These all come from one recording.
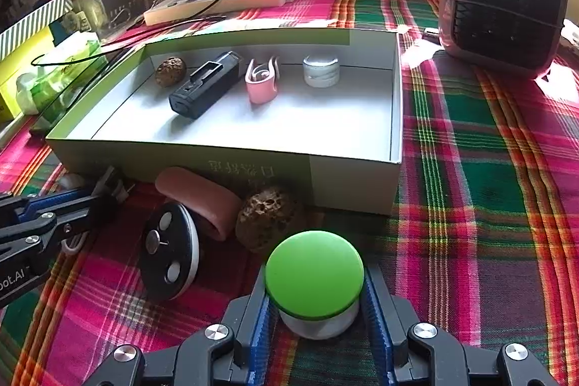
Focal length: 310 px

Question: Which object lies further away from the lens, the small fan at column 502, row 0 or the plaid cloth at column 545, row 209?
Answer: the small fan

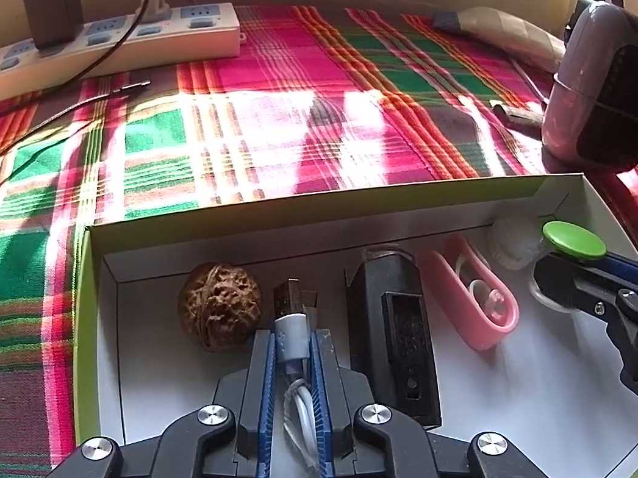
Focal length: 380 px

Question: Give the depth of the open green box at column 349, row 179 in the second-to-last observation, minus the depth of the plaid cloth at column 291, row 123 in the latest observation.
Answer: -3 inches

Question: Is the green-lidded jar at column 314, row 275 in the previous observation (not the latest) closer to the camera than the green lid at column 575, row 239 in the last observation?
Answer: yes

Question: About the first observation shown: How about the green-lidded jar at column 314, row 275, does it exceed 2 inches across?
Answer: no

